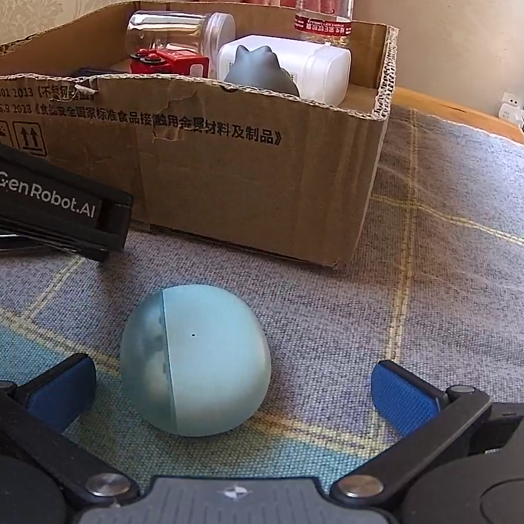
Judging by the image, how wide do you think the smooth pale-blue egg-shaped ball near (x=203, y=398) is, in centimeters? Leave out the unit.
4.9

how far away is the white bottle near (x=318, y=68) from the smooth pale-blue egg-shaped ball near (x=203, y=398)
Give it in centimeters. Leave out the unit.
22.0

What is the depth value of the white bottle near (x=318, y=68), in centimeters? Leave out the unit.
25.3

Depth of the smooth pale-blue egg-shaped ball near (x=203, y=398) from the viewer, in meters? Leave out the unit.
0.123

